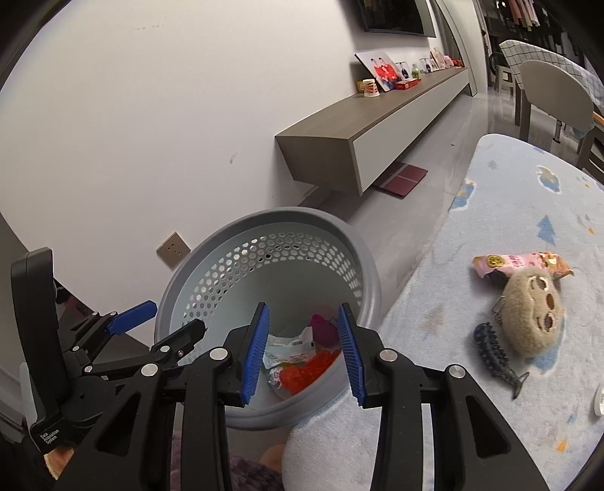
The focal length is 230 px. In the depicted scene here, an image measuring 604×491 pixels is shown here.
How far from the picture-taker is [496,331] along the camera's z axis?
14.1cm

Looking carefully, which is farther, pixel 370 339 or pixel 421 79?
pixel 421 79

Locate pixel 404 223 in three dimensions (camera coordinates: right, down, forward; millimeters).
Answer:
(386, -133, 824)

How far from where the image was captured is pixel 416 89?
80.9 centimetres

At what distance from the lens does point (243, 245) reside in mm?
336

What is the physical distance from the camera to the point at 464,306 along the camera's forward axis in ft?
0.549

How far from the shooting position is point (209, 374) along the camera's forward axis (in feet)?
0.216

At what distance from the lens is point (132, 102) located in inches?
15.20

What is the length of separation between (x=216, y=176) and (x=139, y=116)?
1.062 feet

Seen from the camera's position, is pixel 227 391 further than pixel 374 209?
No

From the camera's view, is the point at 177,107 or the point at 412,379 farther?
the point at 177,107

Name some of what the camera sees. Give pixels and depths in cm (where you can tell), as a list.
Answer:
- light blue patterned cloth [510, 196]
- beige plush sloth toy [534, 317]
- pink snack wrapper [517, 264]
- dark comb-like fish toy [495, 355]
- grey perforated trash basket [264, 242]: 34.0 cm

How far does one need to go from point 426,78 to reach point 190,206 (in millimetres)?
1561

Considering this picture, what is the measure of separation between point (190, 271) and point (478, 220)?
0.382 meters

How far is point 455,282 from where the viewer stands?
0.604 feet

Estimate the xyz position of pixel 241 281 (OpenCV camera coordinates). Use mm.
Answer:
(-100, 38, 366)

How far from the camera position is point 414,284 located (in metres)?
0.199

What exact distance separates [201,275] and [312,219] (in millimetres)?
179
